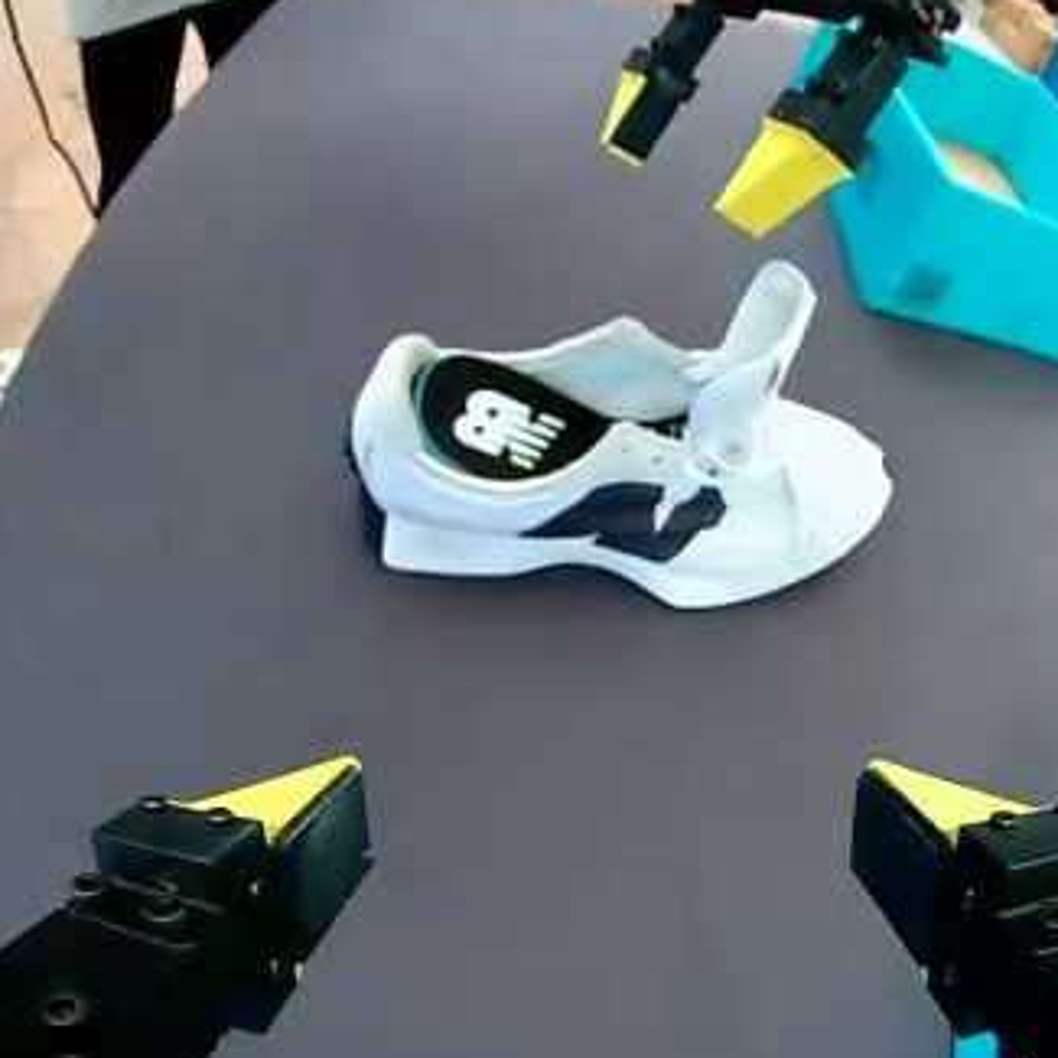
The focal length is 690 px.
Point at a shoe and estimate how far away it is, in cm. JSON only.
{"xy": [603, 467], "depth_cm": 28.4}
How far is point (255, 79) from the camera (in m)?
0.528
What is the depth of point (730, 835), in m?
0.321
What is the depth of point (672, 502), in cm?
31.5
